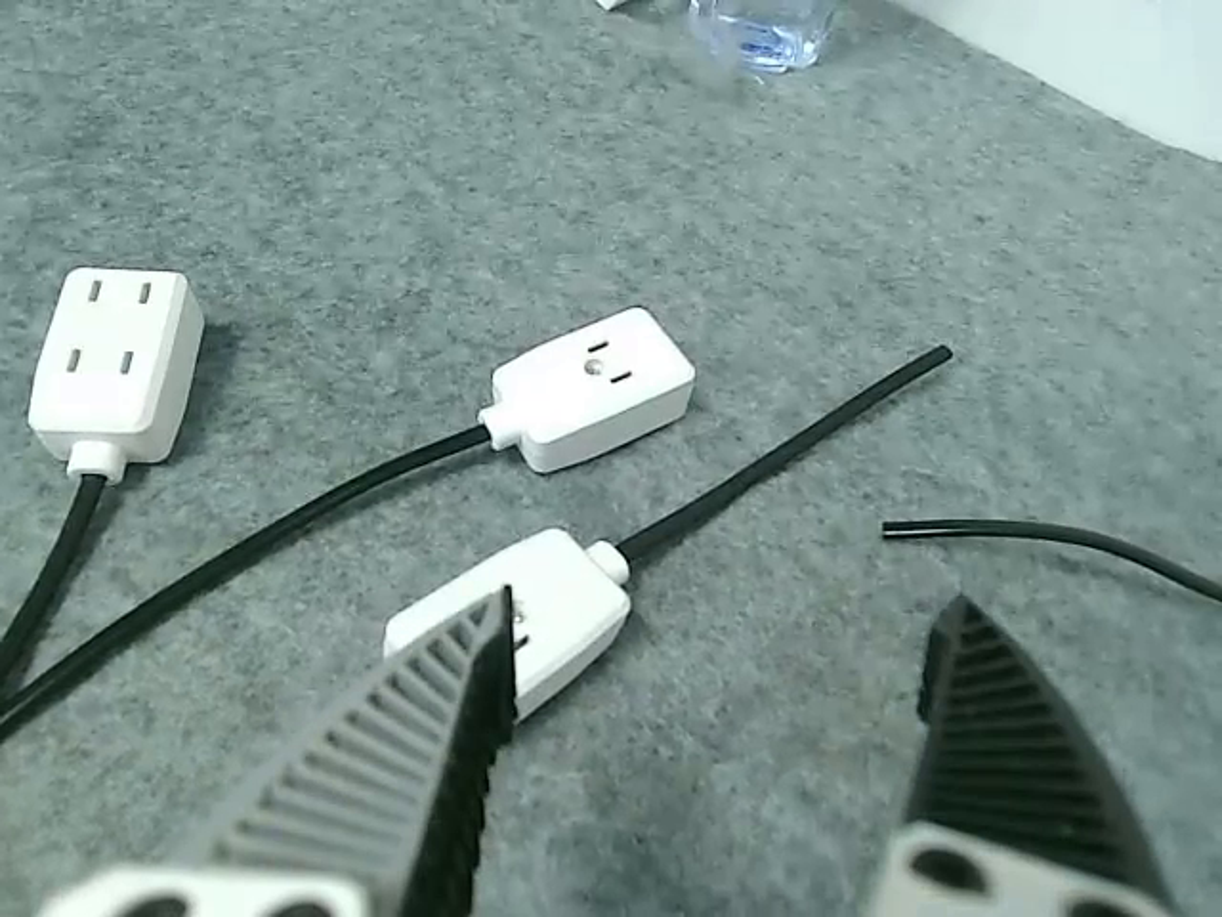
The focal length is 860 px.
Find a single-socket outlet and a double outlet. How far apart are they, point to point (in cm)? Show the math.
Single-socket outlet: at (589, 388), depth ≈ 22.1 cm
Double outlet: at (115, 365), depth ≈ 20.5 cm
Difference in the image plane ≈ 11.2 cm
Depth difference = 22.1 - 20.5 = 1.6 cm
Distance = sqrt(difference in the image plane^2 + depth difference^2) = sqrt(11.2^2 + 1.6^2) = 11.3 cm
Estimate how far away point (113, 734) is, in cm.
17.4
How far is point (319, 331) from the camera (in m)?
0.246
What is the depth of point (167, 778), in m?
0.171
